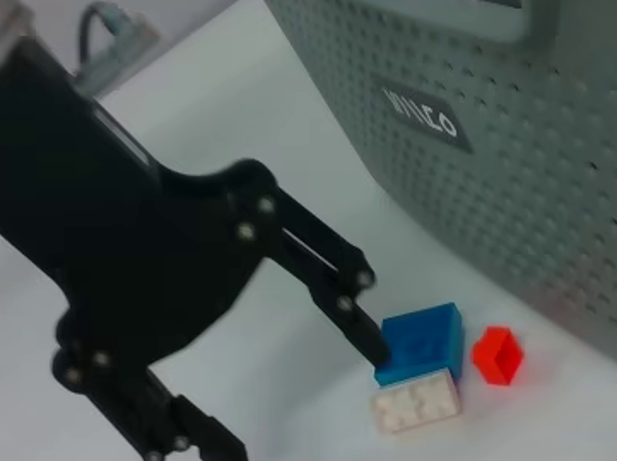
Which has more distance from the camera: the surface at (474, 16) or the blue block @ (423, 337)?
=> the blue block @ (423, 337)
Please determine whether the white block @ (416, 405) is closer to the camera than the surface at (551, 267). Write 1 for yes and 0 for no.
=> 0
is the surface at (429, 279) behind the surface at (217, 43) depth-wise
Write 1 for yes and 0 for no.
=> 0
